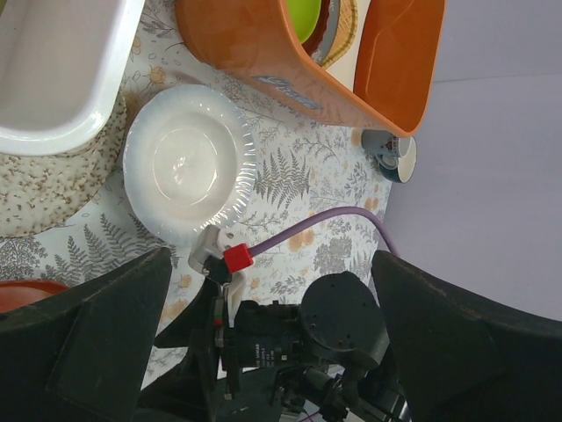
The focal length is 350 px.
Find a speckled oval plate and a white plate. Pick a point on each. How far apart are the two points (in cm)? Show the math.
Speckled oval plate: at (44, 189), depth ≈ 30.5 cm
White plate: at (190, 149), depth ≈ 40.8 cm
Offset in the image plane ≈ 11.9 cm
Depth offset = 40.8 − 30.5 = 10.3 cm
Straight-line distance = √(offset in the image plane² + depth offset²) = √(11.9² + 10.3²) = 15.7 cm
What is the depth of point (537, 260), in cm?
73.8
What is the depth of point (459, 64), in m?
0.833
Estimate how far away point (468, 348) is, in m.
0.077
